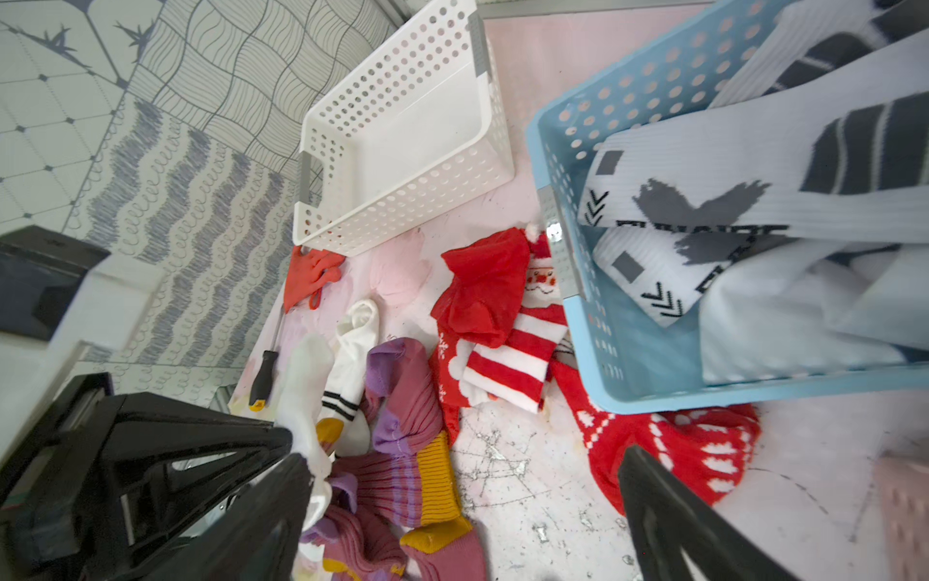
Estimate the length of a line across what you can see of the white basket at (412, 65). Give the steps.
True span ≈ 22.4 cm
Edges: (357, 66), (431, 219)
Span in pixels = √((431 - 357)² + (219 - 66)²) = 170 px
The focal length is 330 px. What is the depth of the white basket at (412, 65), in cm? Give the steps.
Depth = focal length × true span / span in pixels = 330 × 22.4 / 170 = 43.5 cm
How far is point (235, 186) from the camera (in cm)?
51.5
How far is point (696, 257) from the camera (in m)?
0.217
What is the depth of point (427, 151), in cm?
43.6
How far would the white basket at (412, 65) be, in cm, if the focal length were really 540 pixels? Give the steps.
Depth = focal length × true span / span in pixels = 540 × 22.4 / 170 = 71.2 cm
